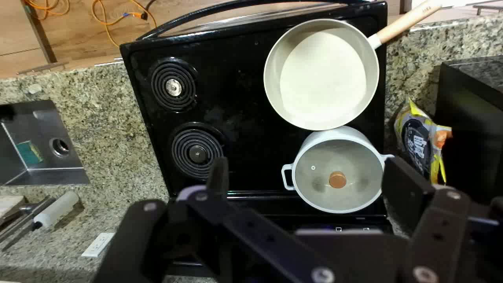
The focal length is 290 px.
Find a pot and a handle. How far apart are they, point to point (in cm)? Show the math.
Pot: pixel (336, 167), depth ~ 81.2 cm
Handle: pixel (287, 167), depth ~ 81.9 cm
Offset in the image plane ~ 13.6 cm
Depth offset = 81.9 - 81.2 = 0.7 cm
Straight-line distance = sqrt(offset in the image plane**2 + depth offset**2) = sqrt(13.6**2 + 0.7**2) = 13.6 cm
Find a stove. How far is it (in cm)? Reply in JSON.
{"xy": [212, 119], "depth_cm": 92.0}
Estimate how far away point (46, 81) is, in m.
1.037
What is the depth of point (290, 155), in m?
0.921
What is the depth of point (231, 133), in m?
0.929
